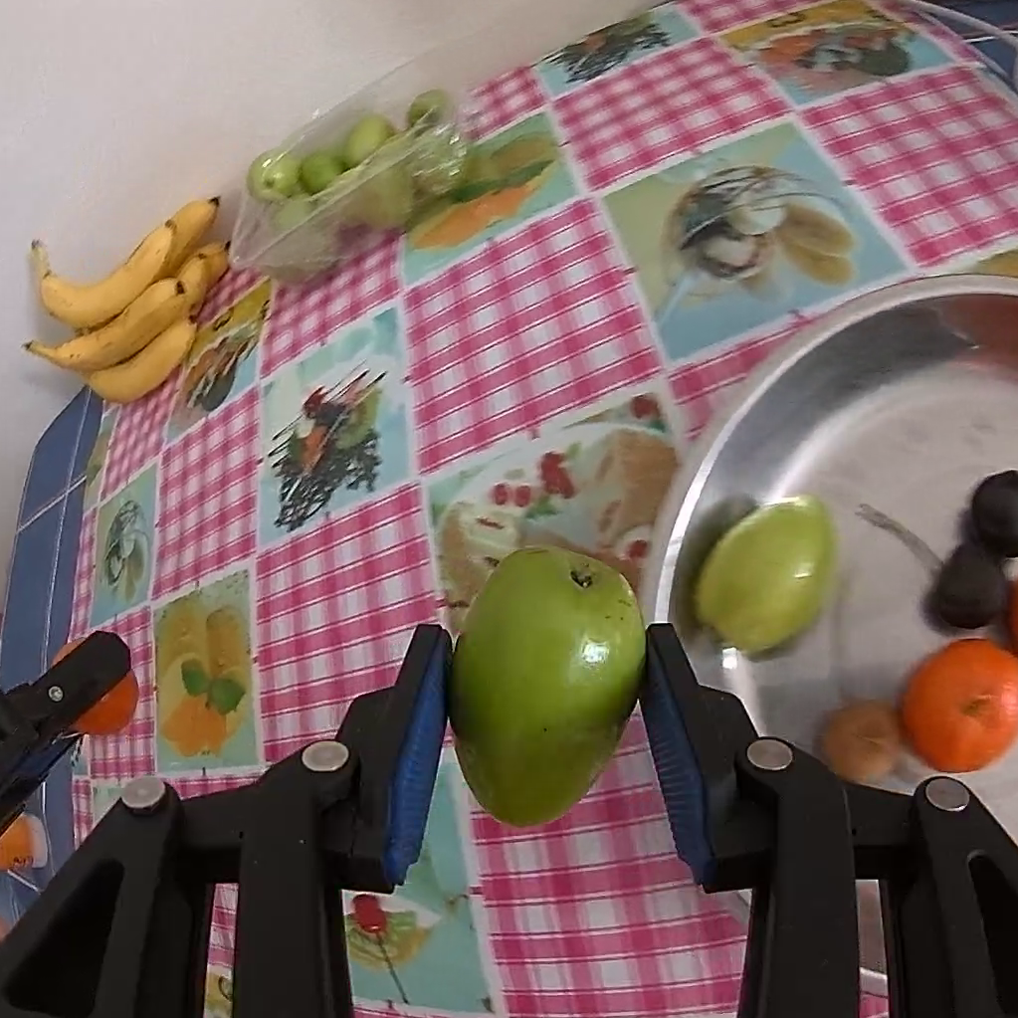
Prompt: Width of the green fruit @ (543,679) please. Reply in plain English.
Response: The real-world width of the green fruit @ (543,679) is close to 1.3 in.

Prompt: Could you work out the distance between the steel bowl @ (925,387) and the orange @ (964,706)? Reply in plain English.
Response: Going straight from the steel bowl @ (925,387) to the orange @ (964,706) covers 4.6 in.

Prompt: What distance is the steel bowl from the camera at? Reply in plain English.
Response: The steel bowl has a depth from the camera of 7.5 in.

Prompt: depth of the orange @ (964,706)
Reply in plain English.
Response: The camera is separated from the orange @ (964,706) by 5.1 in.

